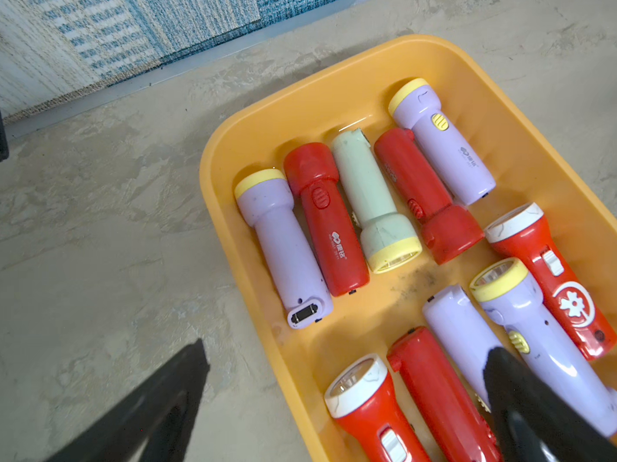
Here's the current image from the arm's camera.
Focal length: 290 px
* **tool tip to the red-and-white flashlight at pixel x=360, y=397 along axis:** 0.052 m
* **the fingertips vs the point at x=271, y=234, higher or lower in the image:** lower
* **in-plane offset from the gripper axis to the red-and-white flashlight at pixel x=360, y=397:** 0.007 m right; 0.106 m down
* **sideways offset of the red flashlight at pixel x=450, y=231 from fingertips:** 0.080 m right
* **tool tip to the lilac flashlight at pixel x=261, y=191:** 0.166 m
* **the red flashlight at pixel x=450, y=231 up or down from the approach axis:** down
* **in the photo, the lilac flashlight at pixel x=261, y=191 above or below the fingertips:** above
